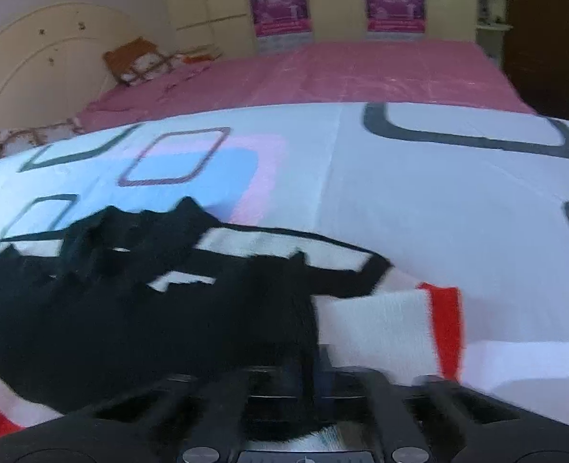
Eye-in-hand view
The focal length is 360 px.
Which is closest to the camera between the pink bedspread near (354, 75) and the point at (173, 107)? The pink bedspread near (354, 75)
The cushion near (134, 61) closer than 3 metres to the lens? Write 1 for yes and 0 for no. 1
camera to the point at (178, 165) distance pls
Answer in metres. Approximately 0.35 metres
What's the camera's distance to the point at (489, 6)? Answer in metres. Approximately 1.95 metres
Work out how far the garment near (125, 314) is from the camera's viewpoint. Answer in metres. Approximately 0.19 metres
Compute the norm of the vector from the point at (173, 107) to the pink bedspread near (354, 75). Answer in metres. Approximately 0.72 metres
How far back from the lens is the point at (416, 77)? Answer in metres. Approximately 1.10 metres
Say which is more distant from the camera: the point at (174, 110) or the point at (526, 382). The point at (174, 110)
